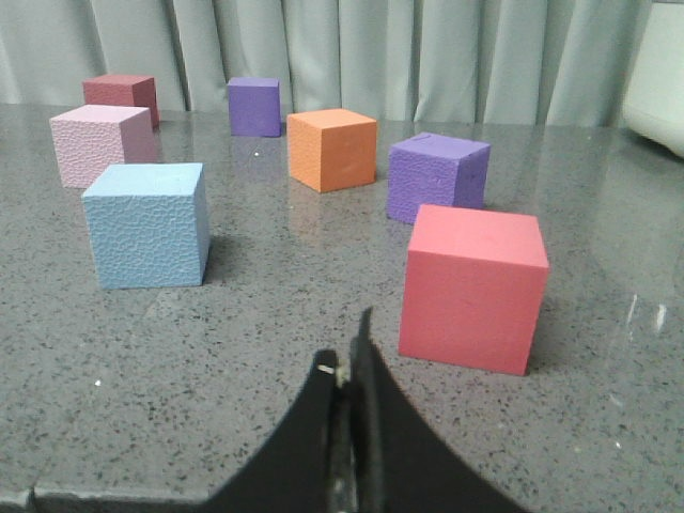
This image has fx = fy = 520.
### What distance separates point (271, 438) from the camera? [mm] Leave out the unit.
79

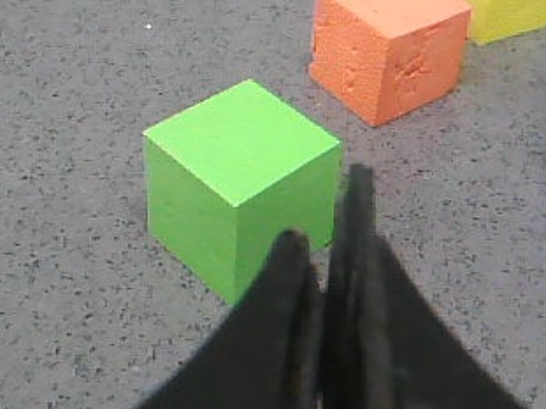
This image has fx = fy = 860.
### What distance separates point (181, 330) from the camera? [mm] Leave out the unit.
370

